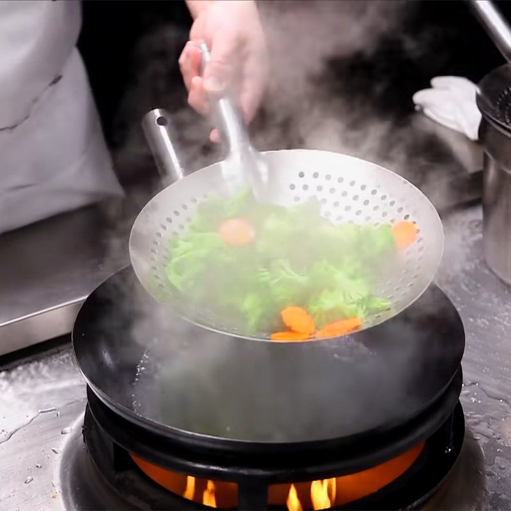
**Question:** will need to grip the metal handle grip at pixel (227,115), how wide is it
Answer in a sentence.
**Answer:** From the image, the width of the metal handle grip at pixel (227,115) is estimated at 3.2 centimeters.

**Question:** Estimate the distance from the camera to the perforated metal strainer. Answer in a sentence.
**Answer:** The photo places the perforated metal strainer at a depth of 120.3 centimeters.

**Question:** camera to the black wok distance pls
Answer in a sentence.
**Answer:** Relative to the camera, the black wok sits at a depth of 111.0 centimeters.

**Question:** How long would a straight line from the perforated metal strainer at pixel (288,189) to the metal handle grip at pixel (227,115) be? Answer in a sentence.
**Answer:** distance from the perforated metal strainer at pixel (288,189) to the metal handle grip at pixel (227,115) is roughly 11.0 centimeters

